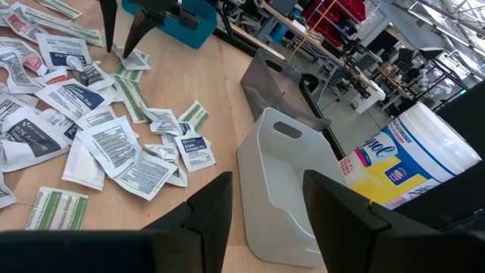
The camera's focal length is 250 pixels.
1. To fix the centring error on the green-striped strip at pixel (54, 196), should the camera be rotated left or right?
Left.
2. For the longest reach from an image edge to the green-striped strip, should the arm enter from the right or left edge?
Right.
